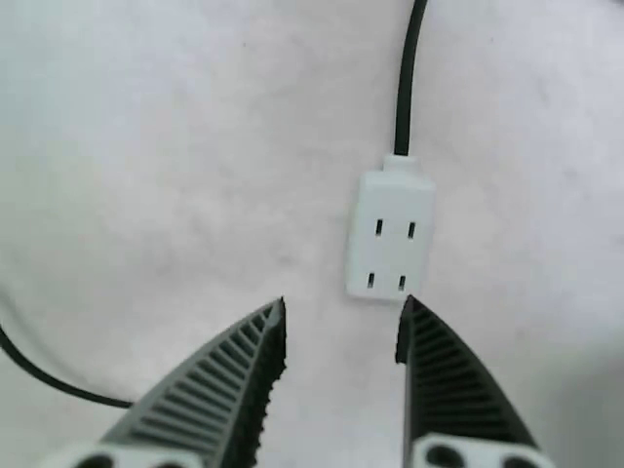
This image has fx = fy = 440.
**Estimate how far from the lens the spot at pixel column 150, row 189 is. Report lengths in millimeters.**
181

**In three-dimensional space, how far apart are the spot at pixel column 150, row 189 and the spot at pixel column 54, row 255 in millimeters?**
55

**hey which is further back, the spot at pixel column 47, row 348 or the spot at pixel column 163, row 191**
spot at pixel column 47, row 348

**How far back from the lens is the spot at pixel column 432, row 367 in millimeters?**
97

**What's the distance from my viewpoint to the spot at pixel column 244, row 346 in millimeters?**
104

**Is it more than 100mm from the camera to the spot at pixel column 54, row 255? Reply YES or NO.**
YES.

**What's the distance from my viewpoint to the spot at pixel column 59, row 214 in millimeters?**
185

